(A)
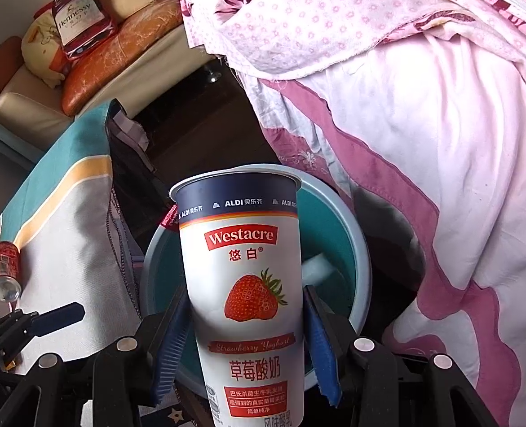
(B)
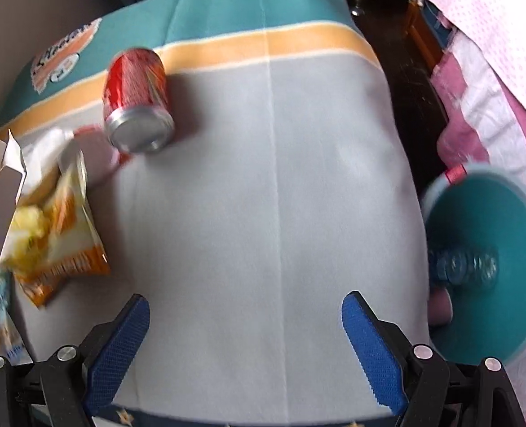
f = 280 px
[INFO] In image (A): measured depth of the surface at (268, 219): 9.6 centimeters.
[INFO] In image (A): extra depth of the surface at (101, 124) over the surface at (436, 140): 28.8 centimeters.
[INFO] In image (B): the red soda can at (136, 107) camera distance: 17.3 centimeters.
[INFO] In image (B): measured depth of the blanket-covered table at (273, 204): 19.8 centimeters.
